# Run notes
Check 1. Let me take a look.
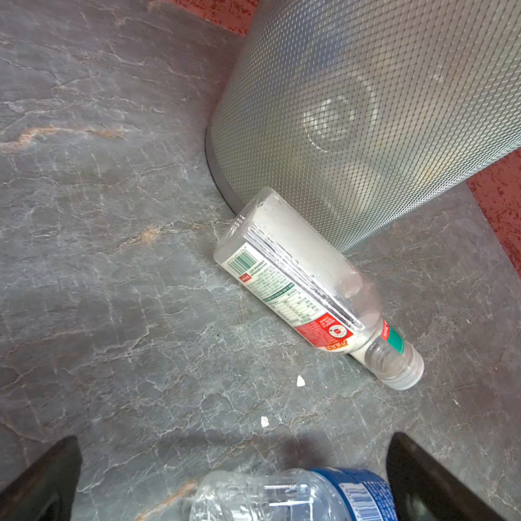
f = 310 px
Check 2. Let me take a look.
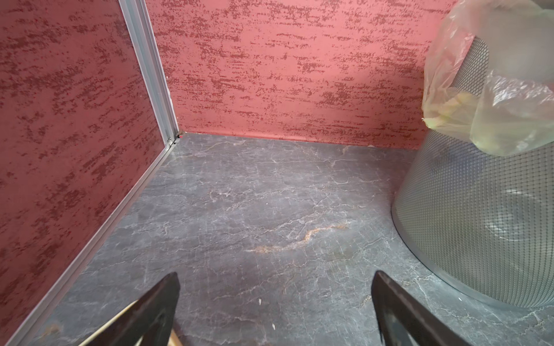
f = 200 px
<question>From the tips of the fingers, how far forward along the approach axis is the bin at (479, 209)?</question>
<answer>The bin at (479, 209) lies ahead of the gripper tips, along the gripper axis, by 4.4 in.</answer>
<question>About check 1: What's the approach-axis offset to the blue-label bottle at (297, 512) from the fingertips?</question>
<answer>The forward offset of the blue-label bottle at (297, 512) from the gripper's fingertips along the tool axis is 1.6 in.</answer>
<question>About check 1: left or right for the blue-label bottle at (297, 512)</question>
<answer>For alignment with the blue-label bottle at (297, 512), the direction of travel is right.</answer>
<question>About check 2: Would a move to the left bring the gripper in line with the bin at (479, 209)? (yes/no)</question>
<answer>No.</answer>
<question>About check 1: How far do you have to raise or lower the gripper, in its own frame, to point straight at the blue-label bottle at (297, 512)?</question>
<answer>To line the gripper up with the blue-label bottle at (297, 512) in its own frame, it must move 4.1 in down.</answer>
